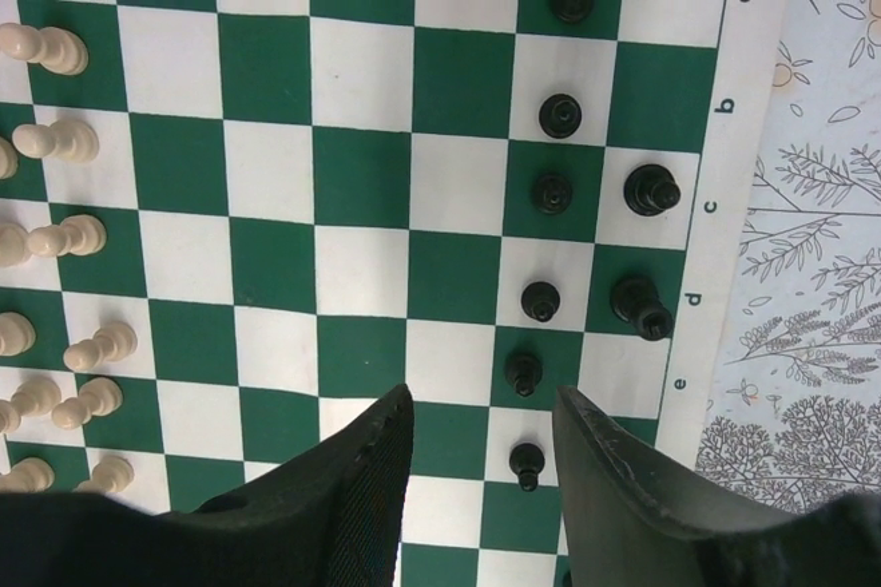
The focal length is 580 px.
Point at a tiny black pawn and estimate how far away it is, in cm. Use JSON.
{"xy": [562, 114], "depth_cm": 19.9}
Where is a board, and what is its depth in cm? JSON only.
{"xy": [325, 146], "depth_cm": 22.1}
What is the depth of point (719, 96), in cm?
21.3
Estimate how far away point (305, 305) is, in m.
0.24
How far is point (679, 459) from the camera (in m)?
0.26
